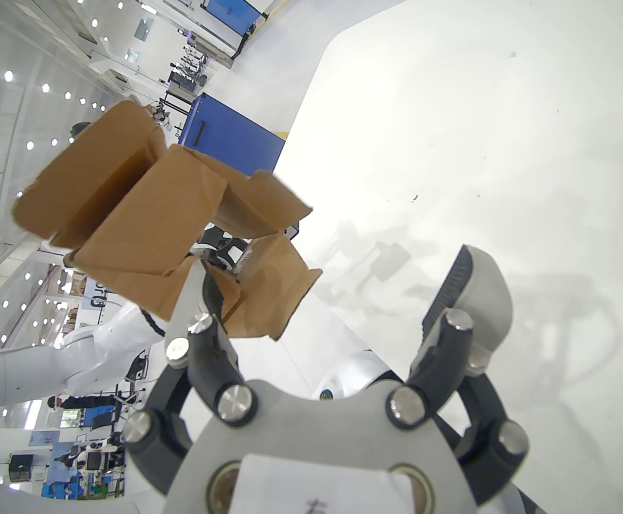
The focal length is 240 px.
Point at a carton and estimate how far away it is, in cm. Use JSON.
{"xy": [130, 222], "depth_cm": 11.5}
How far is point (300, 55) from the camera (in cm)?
261.2
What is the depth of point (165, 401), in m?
0.07
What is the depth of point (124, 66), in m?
4.67
